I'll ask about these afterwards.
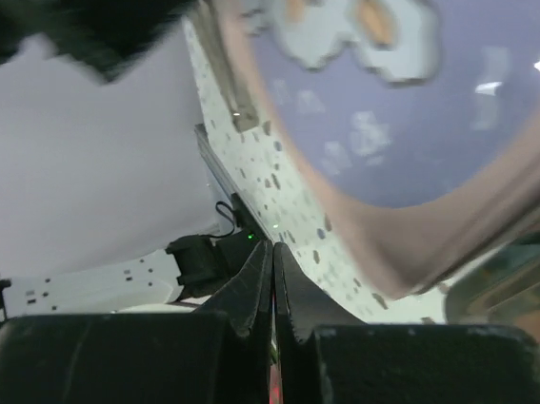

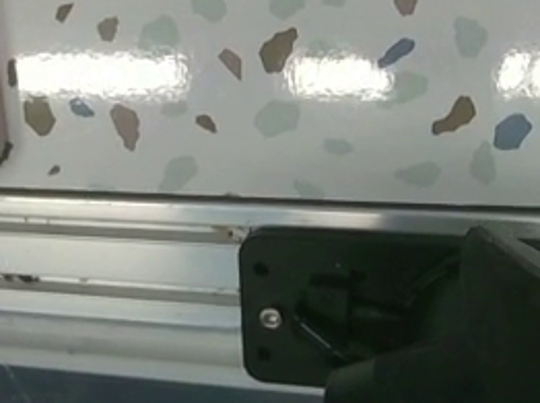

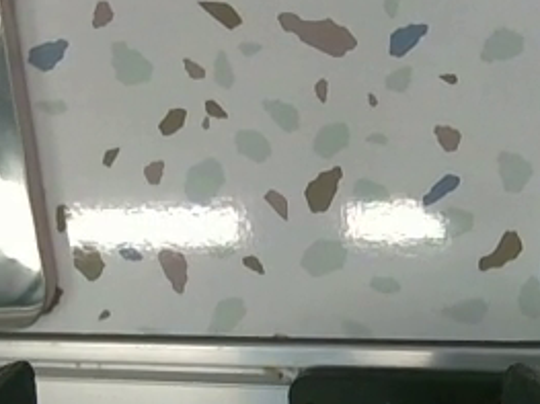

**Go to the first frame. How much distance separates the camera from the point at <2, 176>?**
Roughly 63.9 centimeters.

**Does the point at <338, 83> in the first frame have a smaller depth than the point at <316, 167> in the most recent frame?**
Yes.

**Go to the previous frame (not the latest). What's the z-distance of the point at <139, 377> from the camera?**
Roughly 38.5 centimeters.

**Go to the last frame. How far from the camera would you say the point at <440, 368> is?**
Roughly 32.4 centimeters.

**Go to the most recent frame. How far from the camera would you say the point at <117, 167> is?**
Roughly 34.6 centimeters.

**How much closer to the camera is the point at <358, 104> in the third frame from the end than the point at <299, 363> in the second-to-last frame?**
22.4 centimeters.

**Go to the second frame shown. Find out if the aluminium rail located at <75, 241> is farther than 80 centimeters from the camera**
No.

